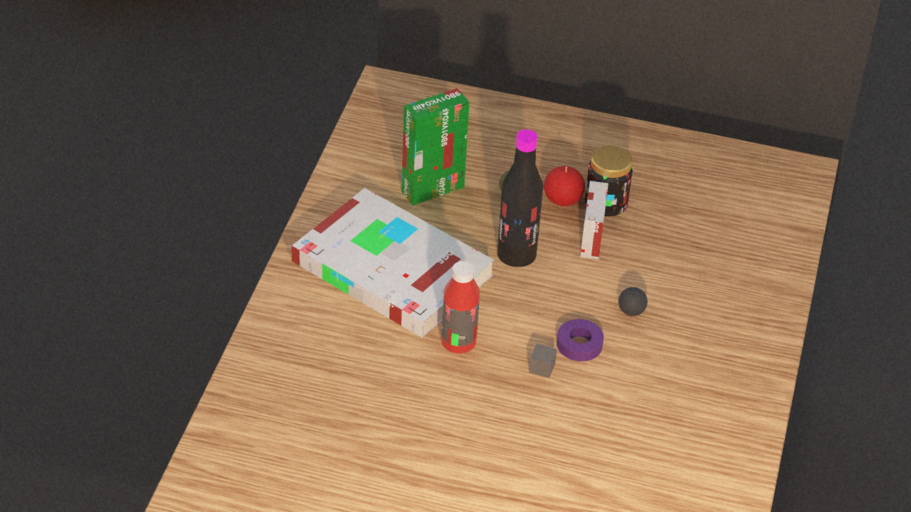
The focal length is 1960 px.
Which is more close to camera, the surface at x=414, y=145 or the surface at x=155, y=221?
A) the surface at x=414, y=145
B) the surface at x=155, y=221
A)
Which is more close to camera, the surface at x=400, y=230 or the surface at x=900, y=296?
A) the surface at x=400, y=230
B) the surface at x=900, y=296
A)
Find the depth of the box at x=594, y=220.
A) 6.26 m
B) 0.63 m
C) 2.91 m
D) 1.35 m
C)
